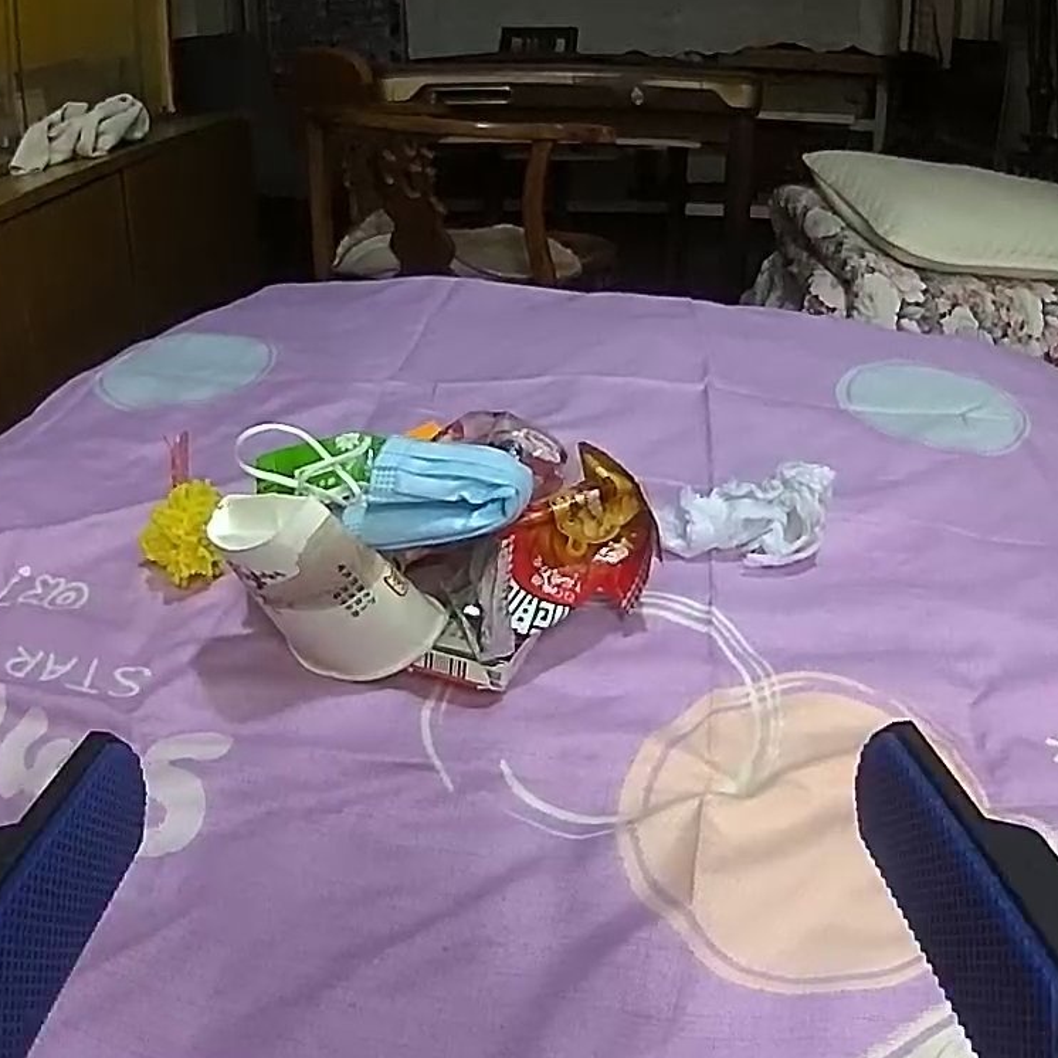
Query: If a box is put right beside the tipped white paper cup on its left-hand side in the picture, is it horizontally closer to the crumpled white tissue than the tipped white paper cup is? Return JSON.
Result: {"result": "no"}
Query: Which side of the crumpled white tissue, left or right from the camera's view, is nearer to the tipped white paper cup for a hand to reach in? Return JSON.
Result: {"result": "left"}
